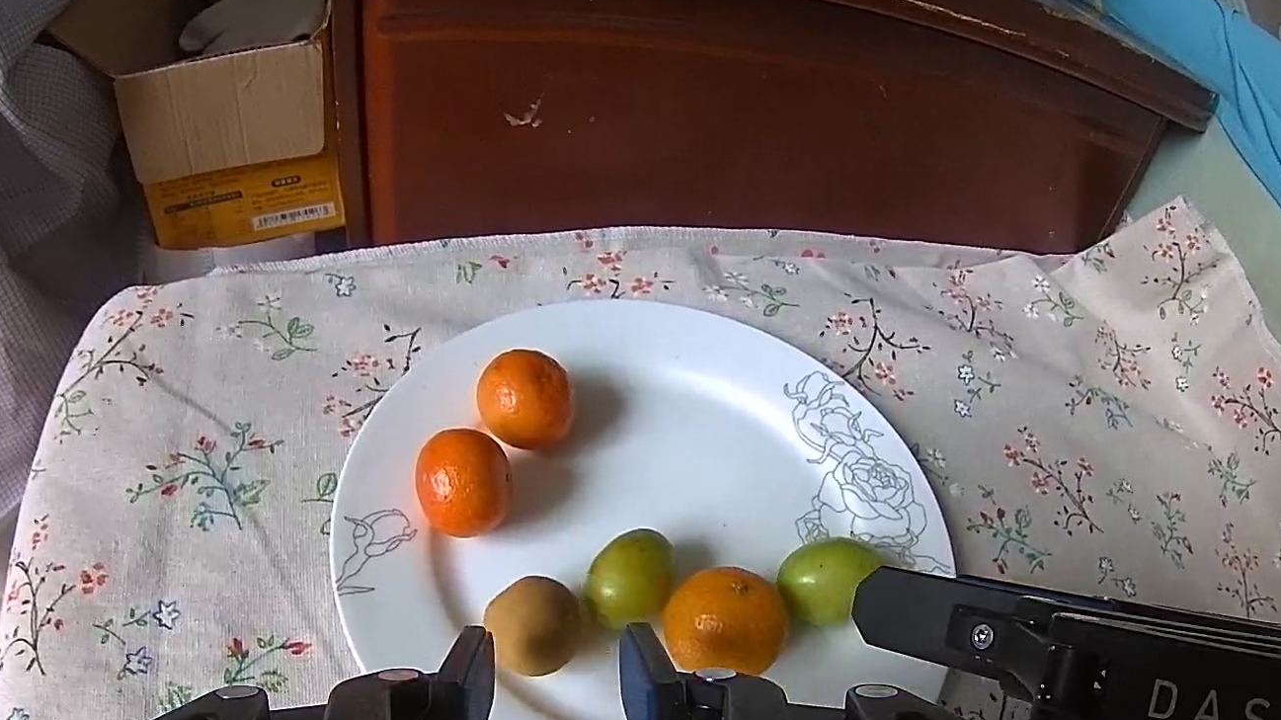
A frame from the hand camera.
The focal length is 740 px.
Starting your eye at the green fruit at column 819, row 579 in the image and moving it to the small orange at column 462, row 467, does your gaze move left or right? Answer in JSON.
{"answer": "left"}
Would a robot be mistaken if it reported that the small orange at column 462, row 467 appears left of the green fruit at column 819, row 579 in the camera image? Answer in JSON.
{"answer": "no"}
